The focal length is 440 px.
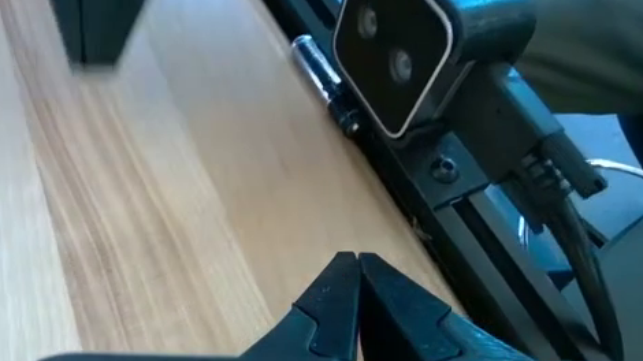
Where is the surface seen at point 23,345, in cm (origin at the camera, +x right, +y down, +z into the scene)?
(-7.2, 4.0, 10.2)

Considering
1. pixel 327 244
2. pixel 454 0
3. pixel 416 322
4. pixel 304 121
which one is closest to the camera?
pixel 416 322

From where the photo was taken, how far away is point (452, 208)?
0.137 metres

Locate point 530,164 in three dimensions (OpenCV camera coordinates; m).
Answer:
(0.050, -0.004, 0.109)

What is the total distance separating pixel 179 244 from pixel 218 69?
0.067 metres

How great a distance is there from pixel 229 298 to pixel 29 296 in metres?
0.051

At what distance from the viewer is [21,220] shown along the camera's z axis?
118mm

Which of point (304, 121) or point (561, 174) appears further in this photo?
point (304, 121)

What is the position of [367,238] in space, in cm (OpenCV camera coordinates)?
(1.3, 1.7, 12.9)

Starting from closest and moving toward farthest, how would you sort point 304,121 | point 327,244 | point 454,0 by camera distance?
point 454,0, point 327,244, point 304,121

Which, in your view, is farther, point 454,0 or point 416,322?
point 454,0

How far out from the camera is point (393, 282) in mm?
86

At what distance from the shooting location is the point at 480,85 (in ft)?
0.378

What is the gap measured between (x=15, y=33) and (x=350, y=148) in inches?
4.96

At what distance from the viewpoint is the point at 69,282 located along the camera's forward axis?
111mm

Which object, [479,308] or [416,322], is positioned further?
[479,308]

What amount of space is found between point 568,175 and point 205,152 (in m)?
0.099

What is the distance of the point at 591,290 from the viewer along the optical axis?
0.113 metres

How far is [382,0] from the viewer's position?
0.389ft

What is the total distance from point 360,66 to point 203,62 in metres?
0.059

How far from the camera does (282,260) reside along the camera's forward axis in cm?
12.2

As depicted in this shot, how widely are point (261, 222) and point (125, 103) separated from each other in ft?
0.205

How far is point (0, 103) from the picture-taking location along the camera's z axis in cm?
13.7
